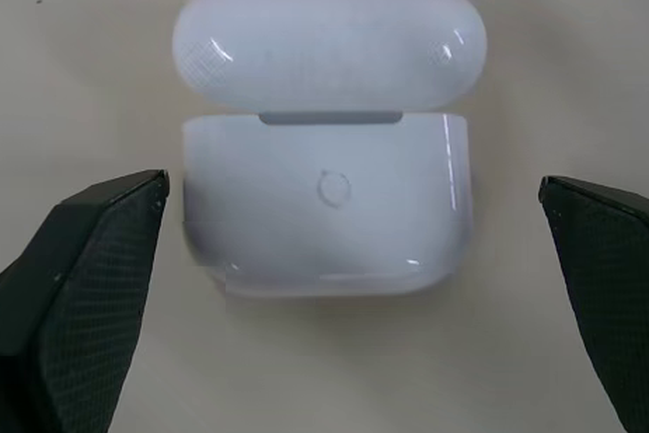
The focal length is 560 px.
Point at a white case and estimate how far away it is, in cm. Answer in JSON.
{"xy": [323, 195], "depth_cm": 9.1}
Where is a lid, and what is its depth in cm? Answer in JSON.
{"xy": [261, 48], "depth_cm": 8.1}
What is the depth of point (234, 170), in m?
0.092
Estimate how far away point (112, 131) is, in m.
0.102
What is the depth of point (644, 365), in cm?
6.8
